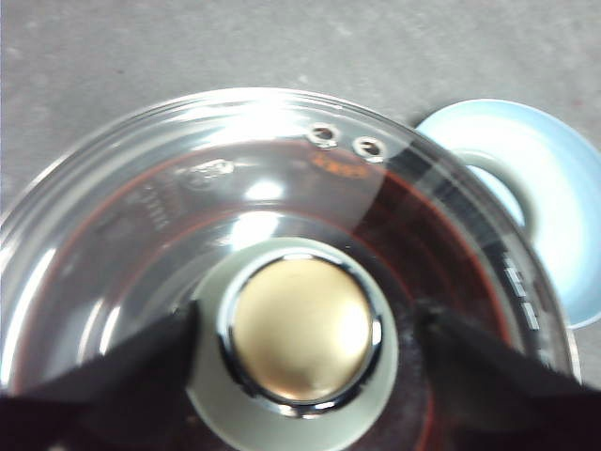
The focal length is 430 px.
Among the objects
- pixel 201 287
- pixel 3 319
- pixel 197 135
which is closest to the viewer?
pixel 201 287

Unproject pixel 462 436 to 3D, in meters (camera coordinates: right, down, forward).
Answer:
(0.037, 0.051, 0.104)

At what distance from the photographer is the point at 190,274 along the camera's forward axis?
0.742 ft

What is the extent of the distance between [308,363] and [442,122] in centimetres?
31.7

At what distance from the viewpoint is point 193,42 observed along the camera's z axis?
39.0 centimetres

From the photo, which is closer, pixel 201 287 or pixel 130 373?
pixel 130 373

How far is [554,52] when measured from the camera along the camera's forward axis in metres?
0.445

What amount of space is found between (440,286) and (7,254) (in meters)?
0.192

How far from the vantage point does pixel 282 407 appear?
11.1 cm

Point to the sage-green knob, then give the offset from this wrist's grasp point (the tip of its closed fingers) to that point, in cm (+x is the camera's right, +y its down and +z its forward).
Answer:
(300, 339), offset (-0.2, 0.4, -1.7)

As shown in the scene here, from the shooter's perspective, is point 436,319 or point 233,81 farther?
point 233,81

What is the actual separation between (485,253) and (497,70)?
29.7 centimetres

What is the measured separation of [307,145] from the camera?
0.212 meters

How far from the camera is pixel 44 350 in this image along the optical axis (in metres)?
0.182

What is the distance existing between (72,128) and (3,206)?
0.257ft

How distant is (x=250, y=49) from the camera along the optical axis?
15.59 inches

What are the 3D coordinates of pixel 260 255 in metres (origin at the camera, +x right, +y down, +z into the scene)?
(-0.014, 0.009, 0.126)

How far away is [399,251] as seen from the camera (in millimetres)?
223
